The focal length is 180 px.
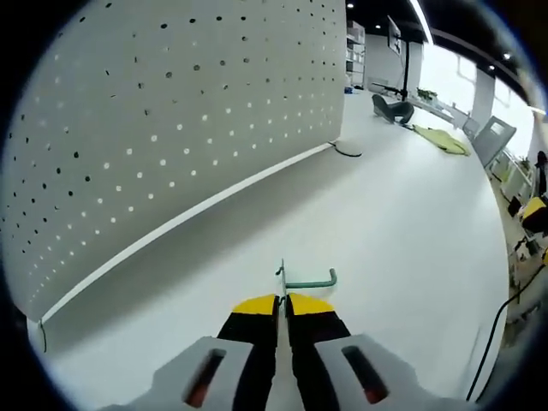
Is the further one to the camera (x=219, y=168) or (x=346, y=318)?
(x=219, y=168)

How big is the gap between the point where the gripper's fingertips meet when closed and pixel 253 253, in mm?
41

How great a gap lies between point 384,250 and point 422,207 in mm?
108

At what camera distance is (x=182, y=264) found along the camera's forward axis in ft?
0.489

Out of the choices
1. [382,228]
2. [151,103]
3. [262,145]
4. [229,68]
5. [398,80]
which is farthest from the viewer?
[398,80]

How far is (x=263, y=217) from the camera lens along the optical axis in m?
0.190

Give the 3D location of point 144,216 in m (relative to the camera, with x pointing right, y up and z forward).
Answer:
(-0.140, -0.007, 0.151)

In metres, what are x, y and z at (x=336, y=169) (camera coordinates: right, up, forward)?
(0.085, 0.060, 0.254)

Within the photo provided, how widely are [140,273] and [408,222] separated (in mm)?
300

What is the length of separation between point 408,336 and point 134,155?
0.276 metres

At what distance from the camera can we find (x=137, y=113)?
0.099 metres

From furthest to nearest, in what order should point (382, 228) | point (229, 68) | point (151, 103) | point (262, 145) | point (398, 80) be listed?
1. point (398, 80)
2. point (262, 145)
3. point (382, 228)
4. point (229, 68)
5. point (151, 103)

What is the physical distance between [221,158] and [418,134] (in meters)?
0.598

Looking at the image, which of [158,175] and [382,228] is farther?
[382,228]

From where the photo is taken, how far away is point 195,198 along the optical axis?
18.8cm

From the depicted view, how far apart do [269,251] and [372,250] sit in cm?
9.7

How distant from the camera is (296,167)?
0.258 metres

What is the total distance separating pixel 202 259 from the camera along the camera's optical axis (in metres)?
0.154

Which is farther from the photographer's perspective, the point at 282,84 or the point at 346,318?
the point at 282,84

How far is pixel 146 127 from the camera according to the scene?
0.368ft

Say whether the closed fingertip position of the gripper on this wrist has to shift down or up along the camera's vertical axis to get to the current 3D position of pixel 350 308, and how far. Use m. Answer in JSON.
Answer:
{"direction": "down", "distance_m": 0.026}

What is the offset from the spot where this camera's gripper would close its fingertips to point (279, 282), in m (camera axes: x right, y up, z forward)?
(0.003, -0.008, 0.013)

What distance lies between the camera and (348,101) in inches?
27.40

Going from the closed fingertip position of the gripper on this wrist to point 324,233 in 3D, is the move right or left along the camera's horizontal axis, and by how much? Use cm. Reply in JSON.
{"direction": "right", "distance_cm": 4.7}

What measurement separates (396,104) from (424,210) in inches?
21.87

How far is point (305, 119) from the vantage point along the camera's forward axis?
0.235 meters

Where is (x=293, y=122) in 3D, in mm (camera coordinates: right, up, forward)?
(19, 117, 223)
